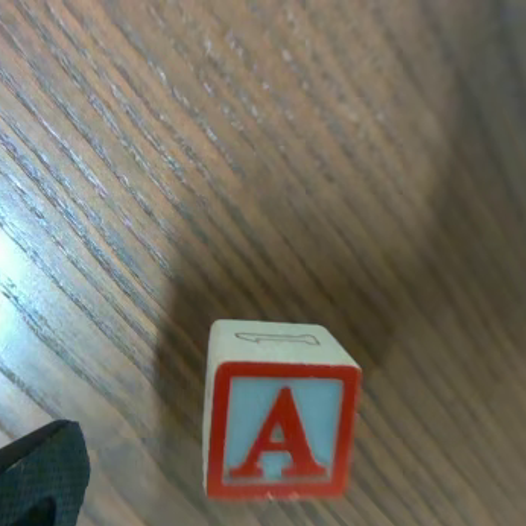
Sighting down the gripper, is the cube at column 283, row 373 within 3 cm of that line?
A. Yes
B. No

A.

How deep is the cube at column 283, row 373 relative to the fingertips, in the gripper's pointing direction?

0.8 cm

